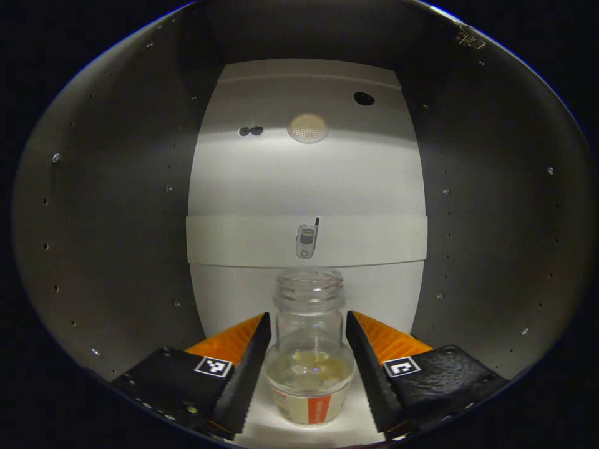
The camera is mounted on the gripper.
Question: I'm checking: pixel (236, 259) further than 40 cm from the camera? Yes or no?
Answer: No.

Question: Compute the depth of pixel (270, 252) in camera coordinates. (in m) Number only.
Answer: 0.267

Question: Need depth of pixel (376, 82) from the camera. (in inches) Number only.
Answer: 11.0

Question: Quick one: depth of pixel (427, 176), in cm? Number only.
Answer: 26.7

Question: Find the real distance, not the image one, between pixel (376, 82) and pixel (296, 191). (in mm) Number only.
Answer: 315

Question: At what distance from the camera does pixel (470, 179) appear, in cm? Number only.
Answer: 17.5

